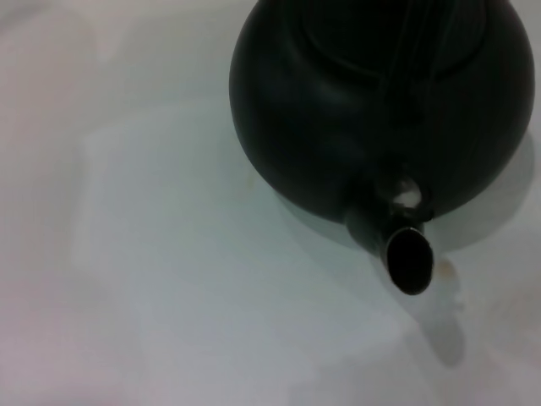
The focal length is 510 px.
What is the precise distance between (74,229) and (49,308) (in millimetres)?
38

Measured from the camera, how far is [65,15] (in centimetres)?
31.0

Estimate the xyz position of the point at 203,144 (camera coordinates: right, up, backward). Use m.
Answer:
(-0.038, 0.031, -0.263)

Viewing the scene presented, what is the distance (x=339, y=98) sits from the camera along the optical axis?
0.569 feet

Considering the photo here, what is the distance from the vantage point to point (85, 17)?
1.013 feet

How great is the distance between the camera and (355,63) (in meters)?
0.169

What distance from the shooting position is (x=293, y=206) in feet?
0.802

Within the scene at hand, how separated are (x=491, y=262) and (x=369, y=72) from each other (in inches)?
4.39

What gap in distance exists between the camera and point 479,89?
174mm

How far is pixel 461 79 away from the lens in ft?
0.563

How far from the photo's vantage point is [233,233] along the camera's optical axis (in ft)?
0.784

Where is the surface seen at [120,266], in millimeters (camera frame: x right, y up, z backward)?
(-71, -28, -234)

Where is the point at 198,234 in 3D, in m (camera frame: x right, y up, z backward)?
(-0.037, -0.014, -0.239)

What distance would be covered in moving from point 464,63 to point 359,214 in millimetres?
61

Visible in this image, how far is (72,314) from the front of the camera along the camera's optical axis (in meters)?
0.224

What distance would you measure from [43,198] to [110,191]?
1.27 inches

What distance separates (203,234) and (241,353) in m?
0.058

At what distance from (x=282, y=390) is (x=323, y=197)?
0.080 metres

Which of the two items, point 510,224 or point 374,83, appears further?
point 510,224

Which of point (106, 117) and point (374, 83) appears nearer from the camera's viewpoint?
point (374, 83)
